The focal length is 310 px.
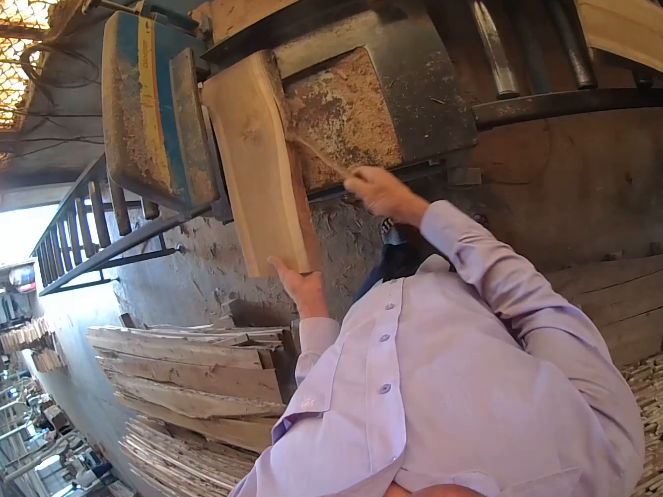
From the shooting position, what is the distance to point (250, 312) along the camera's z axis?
190.8 cm

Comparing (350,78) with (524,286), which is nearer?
(524,286)

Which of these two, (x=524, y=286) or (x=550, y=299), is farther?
(x=524, y=286)

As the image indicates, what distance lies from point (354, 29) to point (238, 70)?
0.299m

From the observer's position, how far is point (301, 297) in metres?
0.608

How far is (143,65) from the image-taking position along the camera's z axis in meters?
0.465

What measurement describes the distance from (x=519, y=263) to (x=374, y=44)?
20.02 inches

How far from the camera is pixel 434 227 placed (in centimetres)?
45.8

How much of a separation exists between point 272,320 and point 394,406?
1.722 metres

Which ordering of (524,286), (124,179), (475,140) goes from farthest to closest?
(475,140) → (124,179) → (524,286)

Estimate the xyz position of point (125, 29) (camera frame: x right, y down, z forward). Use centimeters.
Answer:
(-44.2, -47.7, 41.3)

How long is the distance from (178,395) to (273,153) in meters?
2.094

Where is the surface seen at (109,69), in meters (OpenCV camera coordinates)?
(-0.430, -0.349, 0.395)

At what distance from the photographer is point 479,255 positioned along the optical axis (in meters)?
0.401

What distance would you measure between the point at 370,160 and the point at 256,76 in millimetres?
331

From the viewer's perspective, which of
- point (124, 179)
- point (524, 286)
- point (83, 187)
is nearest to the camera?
point (524, 286)

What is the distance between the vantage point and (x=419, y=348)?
30.5 centimetres

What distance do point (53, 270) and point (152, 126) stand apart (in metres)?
1.971

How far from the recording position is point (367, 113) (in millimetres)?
587

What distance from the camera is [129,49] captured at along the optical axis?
431 mm

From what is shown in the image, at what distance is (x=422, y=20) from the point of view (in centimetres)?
48.0

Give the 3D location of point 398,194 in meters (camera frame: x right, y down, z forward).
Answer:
(0.107, -0.086, 0.473)

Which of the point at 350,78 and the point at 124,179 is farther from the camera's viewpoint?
the point at 350,78
